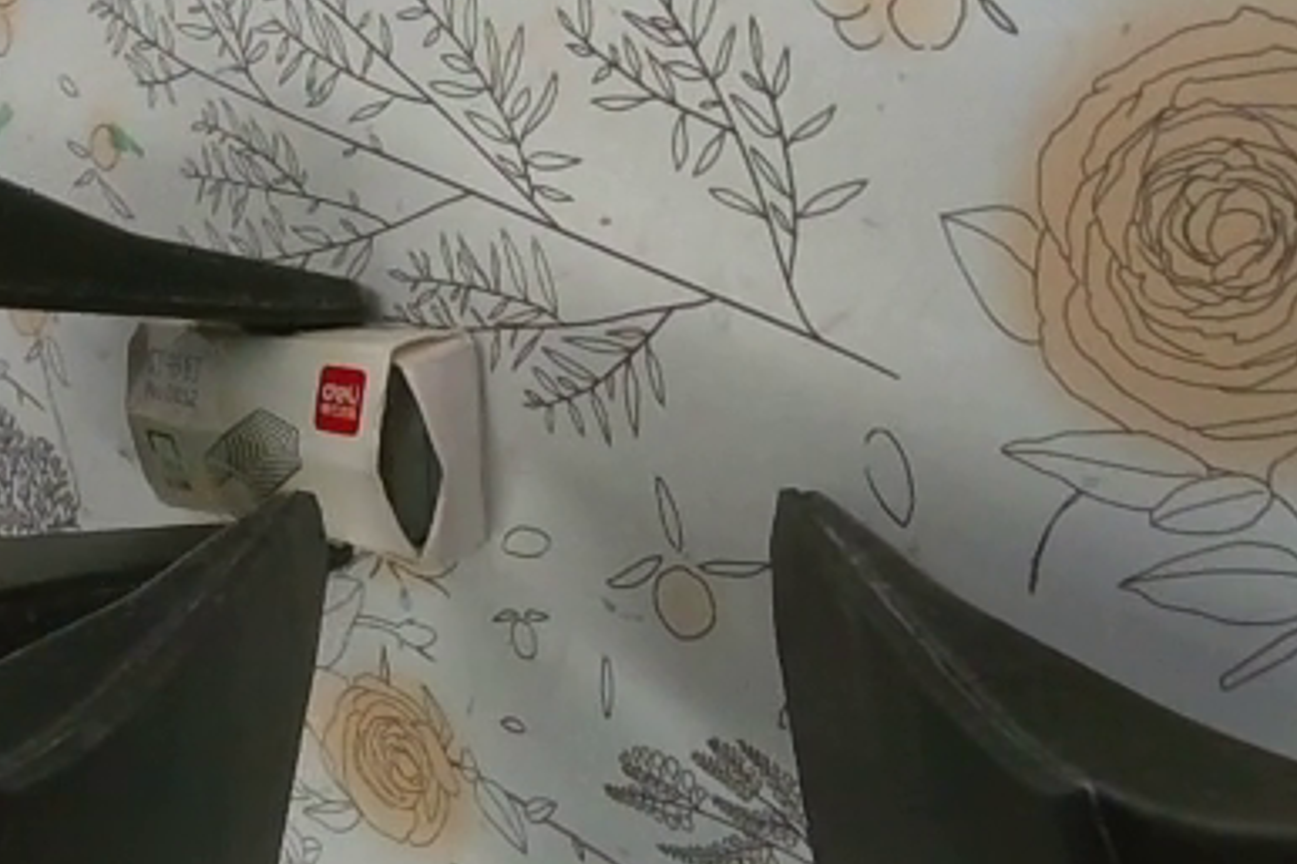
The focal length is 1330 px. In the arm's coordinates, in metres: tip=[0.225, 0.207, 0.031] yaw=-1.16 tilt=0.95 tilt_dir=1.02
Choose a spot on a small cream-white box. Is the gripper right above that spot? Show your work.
Small cream-white box: pixel (240, 418)
Going straight down, the gripper lands at: (650, 486)
Offset right in the picture ≈ -0.056 m
Offset up in the picture ≈ 0.005 m
Picture right, in the arm's axes = (cos(yaw), sin(yaw)) = (cos(-1.16), sin(-1.16)) = (0.399, -0.917)
Picture up, in the arm's axes = (-sin(yaw), cos(yaw)) = (0.917, 0.399)
Move = offset right · picture right + offset up · picture up = -0.056 · (0.399, -0.917) + 0.005 · (0.917, 0.399) = (-0.018, 0.053) m
Target = tip + move = (0.225, 0.207) + (-0.018, 0.053) = (0.207, 0.260) m
Distance to move = √((-0.018)² + 0.053²) = 0.056 m
Lined up (within 0.02 m)? 0.056 ≥ 0.02, so no
